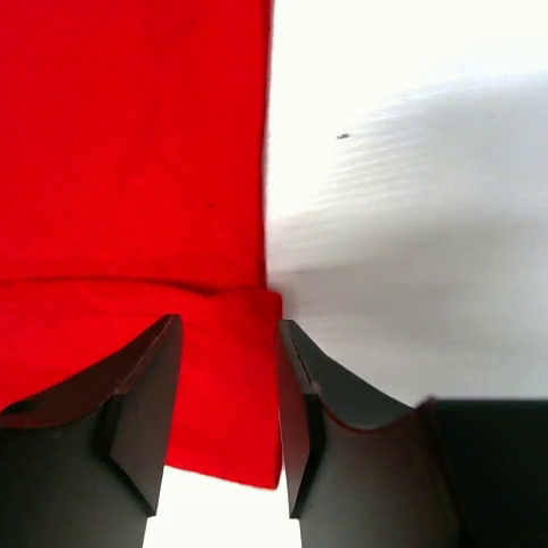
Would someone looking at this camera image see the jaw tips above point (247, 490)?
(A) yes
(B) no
(A)
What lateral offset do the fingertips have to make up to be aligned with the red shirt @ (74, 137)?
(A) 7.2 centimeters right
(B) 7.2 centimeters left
(B)
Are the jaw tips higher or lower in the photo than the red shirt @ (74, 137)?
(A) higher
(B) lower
(B)
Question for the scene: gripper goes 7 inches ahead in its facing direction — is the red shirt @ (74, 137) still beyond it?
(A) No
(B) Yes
(A)
